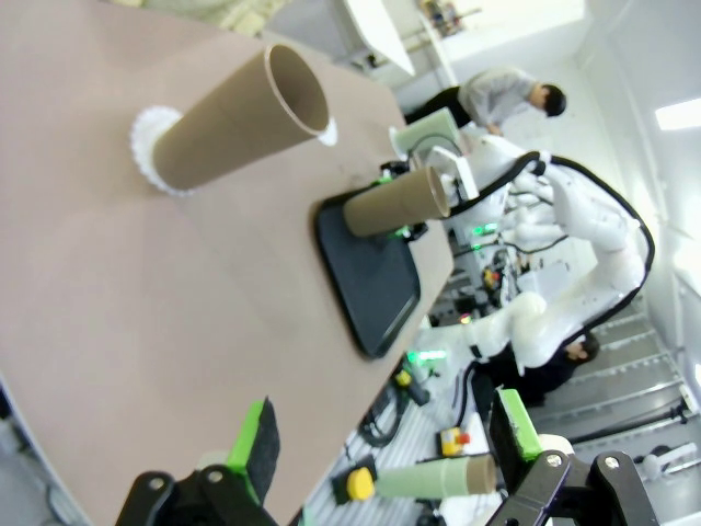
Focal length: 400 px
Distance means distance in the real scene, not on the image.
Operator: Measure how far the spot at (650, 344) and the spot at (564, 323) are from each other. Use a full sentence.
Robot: The estimated distance from the spot at (564, 323) to the spot at (650, 344) is 4.214 meters.
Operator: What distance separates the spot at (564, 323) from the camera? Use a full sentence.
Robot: The range from the camera to the spot at (564, 323) is 0.907 meters.
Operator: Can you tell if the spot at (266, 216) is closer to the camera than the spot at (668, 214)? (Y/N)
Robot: Y.
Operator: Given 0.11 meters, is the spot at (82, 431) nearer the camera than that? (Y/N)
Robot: N.
